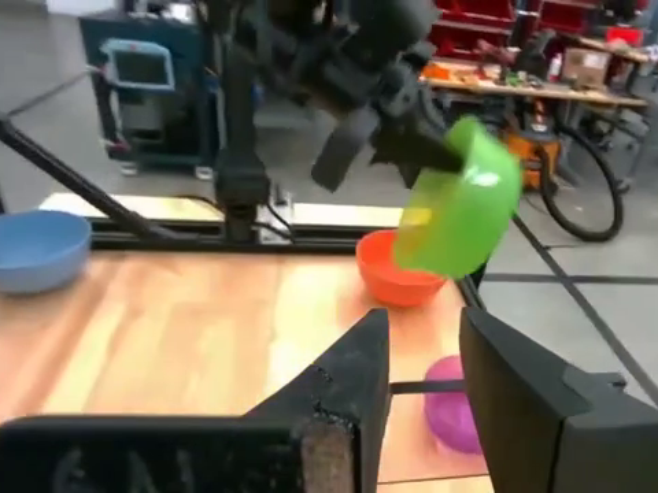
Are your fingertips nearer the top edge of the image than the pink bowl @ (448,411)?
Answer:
yes
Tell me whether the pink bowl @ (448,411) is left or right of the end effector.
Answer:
right
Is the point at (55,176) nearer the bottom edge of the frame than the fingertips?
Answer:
no
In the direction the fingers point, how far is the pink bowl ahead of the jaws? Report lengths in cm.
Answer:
31.2
